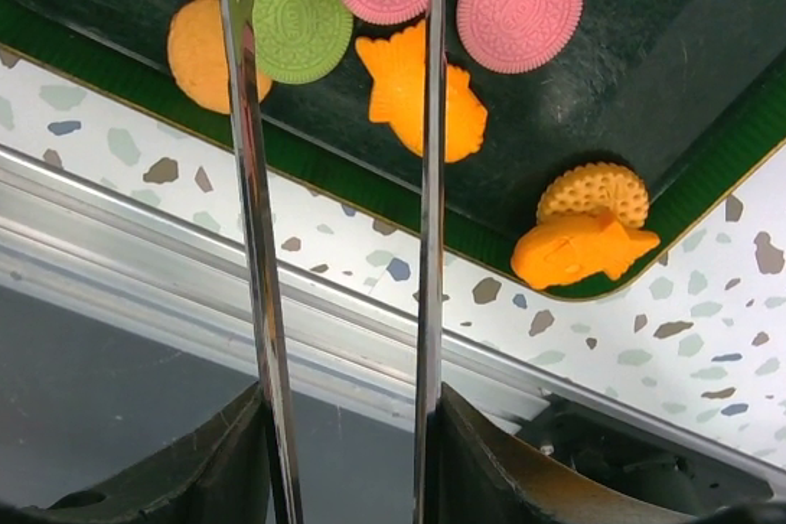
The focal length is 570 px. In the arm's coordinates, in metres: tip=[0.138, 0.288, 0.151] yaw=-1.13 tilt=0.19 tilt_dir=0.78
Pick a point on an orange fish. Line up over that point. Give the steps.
Orange fish: pixel (401, 88)
Spot straight below the gripper: (373, 164)
Gap right in the picture ~ 0.011 m
Gap up in the picture ~ 0.039 m
Picture right, in the arm's axes = (cos(yaw), sin(yaw)) = (cos(-1.13), sin(-1.13)) = (0.427, -0.904)
Picture up, in the arm's axes = (-sin(yaw), cos(yaw)) = (0.904, 0.427)
Move = gap right * picture right + gap up * picture up = 0.011 * (0.427, -0.904) + 0.039 * (0.904, 0.427) = (0.040, 0.007) m
Target = tip + move = (0.138, 0.288) + (0.040, 0.007) = (0.178, 0.295) m
Length of the move = sqrt(0.040**2 + 0.007**2) = 0.041 m
Lined up before moving (within 0.02 m)? 0.041 >= 0.02, so no
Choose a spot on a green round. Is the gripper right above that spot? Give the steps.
Green round: pixel (302, 22)
Spot straight below the gripper: (373, 164)
Gap right in the picture ~ -0.027 m
Gap up in the picture ~ 0.062 m
Picture right, in the arm's axes = (cos(yaw), sin(yaw)) = (cos(-1.13), sin(-1.13)) = (0.427, -0.904)
Picture up, in the arm's axes = (-sin(yaw), cos(yaw)) = (0.904, 0.427)
Move = gap right * picture right + gap up * picture up = -0.027 * (0.427, -0.904) + 0.062 * (0.904, 0.427) = (0.045, 0.051) m
Target = tip + move = (0.138, 0.288) + (0.045, 0.051) = (0.183, 0.339) m
Length of the move = sqrt(0.045**2 + 0.051**2) = 0.068 m
Lined up (within 0.02 m)? 0.068 >= 0.02, so no
